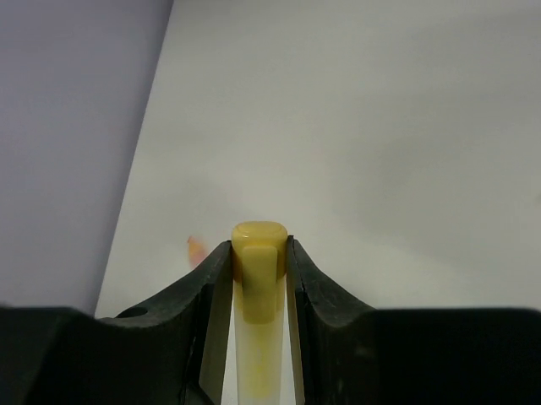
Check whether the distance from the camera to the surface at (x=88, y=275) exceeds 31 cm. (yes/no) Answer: yes
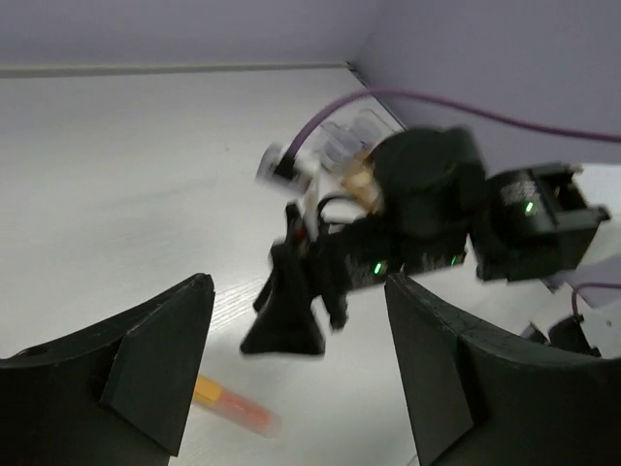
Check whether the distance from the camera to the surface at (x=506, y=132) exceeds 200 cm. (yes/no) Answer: no
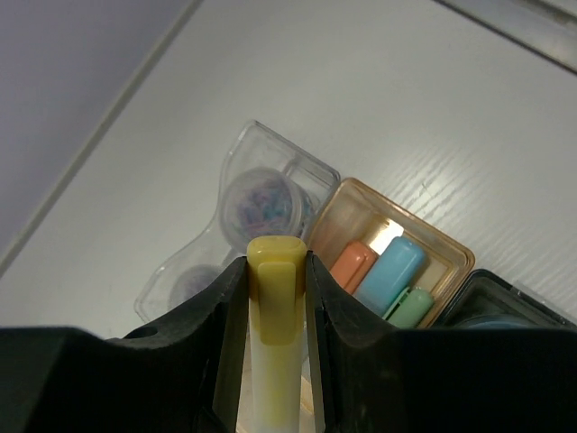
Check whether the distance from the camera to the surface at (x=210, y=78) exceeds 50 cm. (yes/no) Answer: no
